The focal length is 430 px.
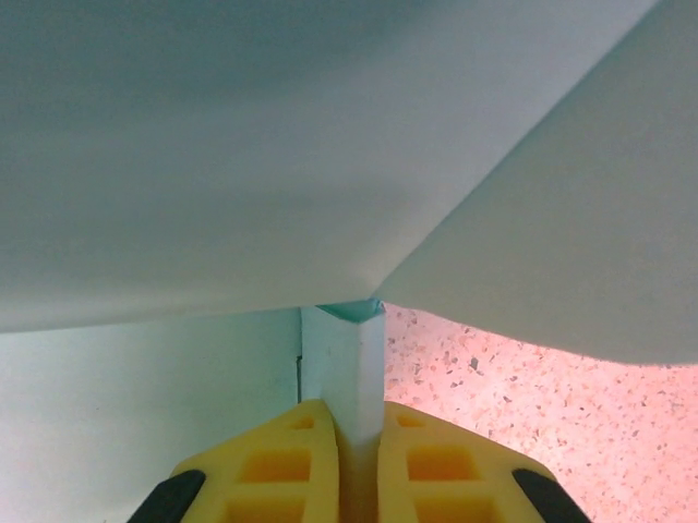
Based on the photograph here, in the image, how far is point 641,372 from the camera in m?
0.178

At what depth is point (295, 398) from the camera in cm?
10.9

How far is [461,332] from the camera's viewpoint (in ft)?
0.440

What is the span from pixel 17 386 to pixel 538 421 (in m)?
0.153

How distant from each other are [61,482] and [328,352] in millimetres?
62

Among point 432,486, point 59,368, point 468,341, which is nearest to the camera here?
point 432,486

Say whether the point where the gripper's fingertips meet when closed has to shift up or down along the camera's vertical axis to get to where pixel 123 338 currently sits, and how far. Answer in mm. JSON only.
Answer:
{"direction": "up", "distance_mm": 19}

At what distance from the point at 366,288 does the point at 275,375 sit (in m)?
0.047

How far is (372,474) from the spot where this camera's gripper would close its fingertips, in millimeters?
20

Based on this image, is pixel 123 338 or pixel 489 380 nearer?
pixel 123 338

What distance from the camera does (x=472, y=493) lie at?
2.27 inches

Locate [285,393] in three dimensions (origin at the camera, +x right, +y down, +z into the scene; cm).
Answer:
(-1.7, 3.2, 10.8)

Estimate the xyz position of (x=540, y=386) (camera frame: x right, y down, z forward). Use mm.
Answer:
(68, 43, 151)

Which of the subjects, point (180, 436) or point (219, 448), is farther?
point (180, 436)

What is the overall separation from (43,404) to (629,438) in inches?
8.13

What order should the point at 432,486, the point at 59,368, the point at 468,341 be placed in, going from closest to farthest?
the point at 432,486, the point at 59,368, the point at 468,341

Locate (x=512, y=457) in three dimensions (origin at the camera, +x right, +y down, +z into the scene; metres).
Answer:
(0.025, 0.030, 0.066)

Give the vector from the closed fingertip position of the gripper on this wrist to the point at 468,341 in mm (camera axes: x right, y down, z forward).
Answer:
(36, -11, 43)

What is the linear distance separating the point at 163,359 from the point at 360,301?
5.0 cm

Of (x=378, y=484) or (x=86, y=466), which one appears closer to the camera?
(x=378, y=484)

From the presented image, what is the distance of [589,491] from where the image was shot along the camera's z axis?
0.167m

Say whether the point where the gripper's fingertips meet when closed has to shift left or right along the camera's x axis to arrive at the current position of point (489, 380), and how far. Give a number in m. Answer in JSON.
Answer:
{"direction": "right", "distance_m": 0.044}

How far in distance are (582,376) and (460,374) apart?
6.1 cm

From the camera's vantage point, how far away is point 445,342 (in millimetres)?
132

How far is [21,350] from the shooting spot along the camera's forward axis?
0.274ft

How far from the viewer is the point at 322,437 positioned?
2.89 inches

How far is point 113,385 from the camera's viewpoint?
9.1cm
